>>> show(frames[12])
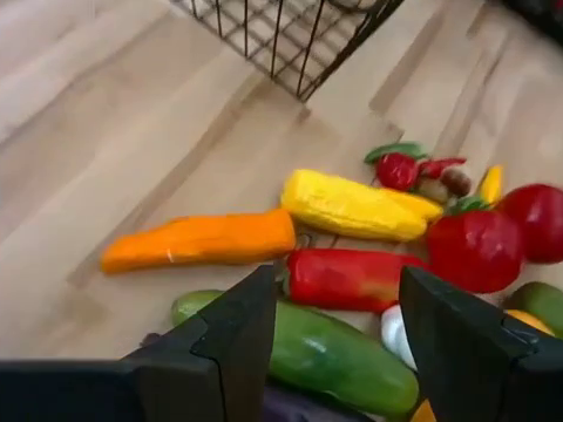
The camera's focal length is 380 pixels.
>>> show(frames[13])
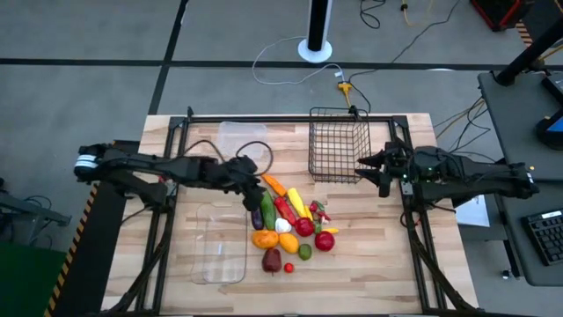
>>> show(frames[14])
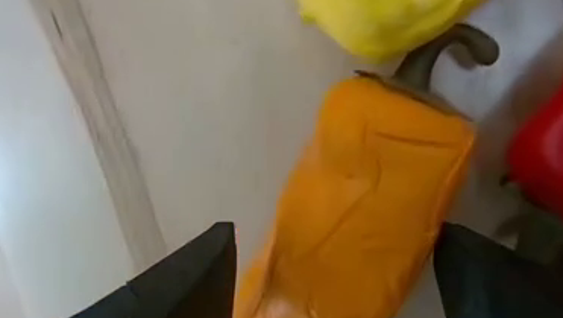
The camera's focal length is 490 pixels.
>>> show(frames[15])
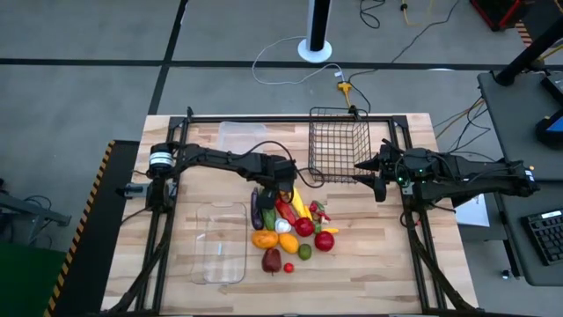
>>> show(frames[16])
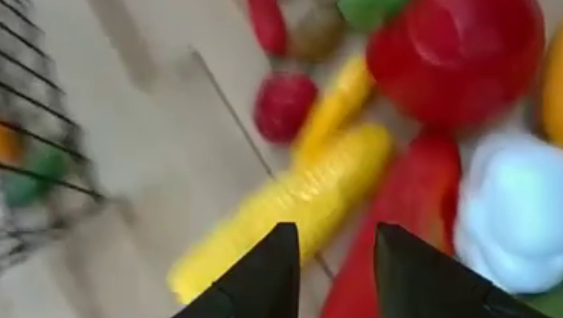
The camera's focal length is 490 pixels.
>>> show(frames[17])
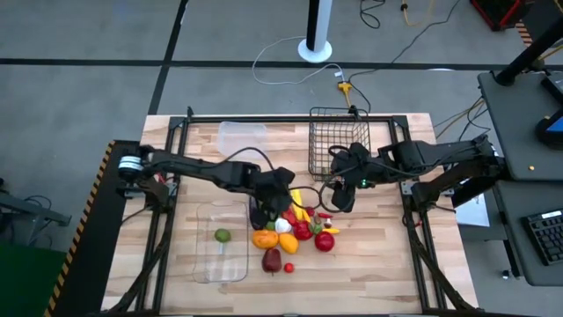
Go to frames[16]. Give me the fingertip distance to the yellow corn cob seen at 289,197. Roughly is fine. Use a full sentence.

Distance from the claw tips to the yellow corn cob seen at 289,197 is estimated at 11 centimeters.

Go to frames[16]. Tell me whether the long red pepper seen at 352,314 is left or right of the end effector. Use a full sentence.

Measured against the claw, the long red pepper seen at 352,314 lies right.

